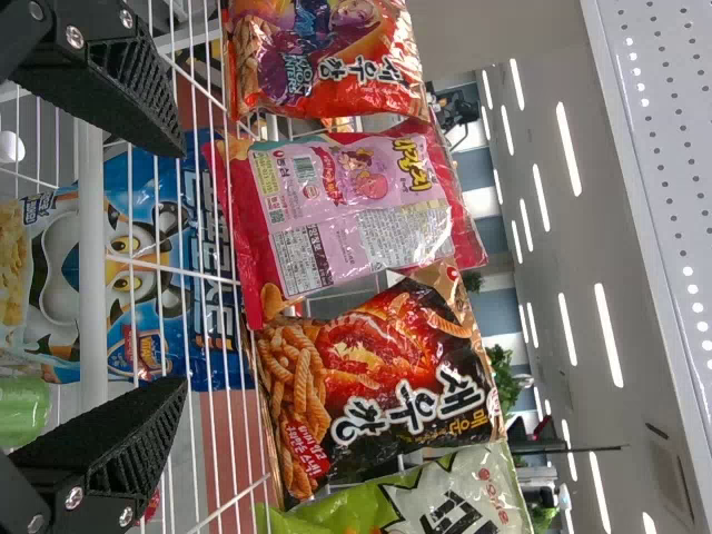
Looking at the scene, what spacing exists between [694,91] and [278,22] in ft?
1.277

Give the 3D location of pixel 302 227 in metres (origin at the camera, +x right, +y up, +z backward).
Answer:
(-0.051, 0.032, -0.379)

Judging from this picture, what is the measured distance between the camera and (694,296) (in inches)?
14.30

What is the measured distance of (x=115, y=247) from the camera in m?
0.421

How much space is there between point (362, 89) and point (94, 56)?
350 millimetres

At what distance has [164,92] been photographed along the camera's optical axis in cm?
13.6

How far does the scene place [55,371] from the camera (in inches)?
15.97

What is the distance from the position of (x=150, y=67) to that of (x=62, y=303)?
36.0cm

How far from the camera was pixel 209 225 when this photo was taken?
43.1 centimetres

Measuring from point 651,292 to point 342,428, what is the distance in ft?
0.937

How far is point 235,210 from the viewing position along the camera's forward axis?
0.386 meters

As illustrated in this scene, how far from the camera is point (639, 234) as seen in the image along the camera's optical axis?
38.0 cm

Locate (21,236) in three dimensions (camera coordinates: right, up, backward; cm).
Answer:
(-32.3, 2.7, -41.4)

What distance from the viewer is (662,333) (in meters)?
0.364

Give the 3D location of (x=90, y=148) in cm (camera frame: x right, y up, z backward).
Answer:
(-14.7, 6.3, -23.7)

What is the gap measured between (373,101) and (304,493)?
0.363 meters

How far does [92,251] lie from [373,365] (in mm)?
220

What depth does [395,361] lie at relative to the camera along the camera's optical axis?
364 millimetres
